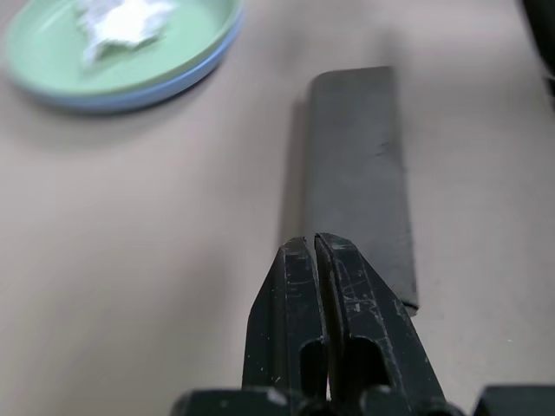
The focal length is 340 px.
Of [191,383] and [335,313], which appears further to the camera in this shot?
[191,383]

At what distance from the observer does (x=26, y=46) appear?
0.883 feet

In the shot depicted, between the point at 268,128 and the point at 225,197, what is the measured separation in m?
0.058

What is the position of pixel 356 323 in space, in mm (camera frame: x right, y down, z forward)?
(14, 21, 63)

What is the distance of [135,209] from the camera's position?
0.682ft

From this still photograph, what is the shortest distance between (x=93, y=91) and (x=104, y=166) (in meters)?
0.056

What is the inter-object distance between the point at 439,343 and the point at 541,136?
0.156m

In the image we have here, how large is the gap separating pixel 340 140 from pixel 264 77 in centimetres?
9.4

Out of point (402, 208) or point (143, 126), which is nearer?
point (402, 208)

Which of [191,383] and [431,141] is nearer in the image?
[191,383]

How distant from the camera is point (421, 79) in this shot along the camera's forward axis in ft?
0.803

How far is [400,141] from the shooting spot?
19.3cm

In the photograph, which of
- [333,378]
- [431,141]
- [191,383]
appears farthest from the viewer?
[431,141]

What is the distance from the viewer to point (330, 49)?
26.4cm

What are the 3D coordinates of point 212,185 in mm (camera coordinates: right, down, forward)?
(-41, -15, 212)

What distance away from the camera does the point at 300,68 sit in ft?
0.838

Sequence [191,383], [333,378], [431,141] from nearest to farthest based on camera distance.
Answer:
[333,378] < [191,383] < [431,141]

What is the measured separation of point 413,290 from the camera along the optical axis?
0.148m

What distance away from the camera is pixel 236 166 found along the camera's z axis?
0.218 meters

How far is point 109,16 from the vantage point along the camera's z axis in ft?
0.889

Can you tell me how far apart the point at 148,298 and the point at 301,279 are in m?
0.134

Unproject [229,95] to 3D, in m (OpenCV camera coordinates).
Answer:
(-0.035, -0.082, 0.246)

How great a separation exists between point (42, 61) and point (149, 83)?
101mm
